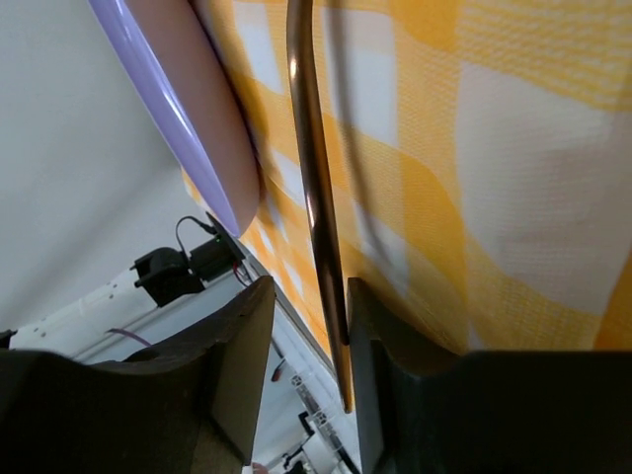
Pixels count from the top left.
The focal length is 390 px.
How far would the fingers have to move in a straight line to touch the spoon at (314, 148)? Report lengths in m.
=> ~0.064 m.
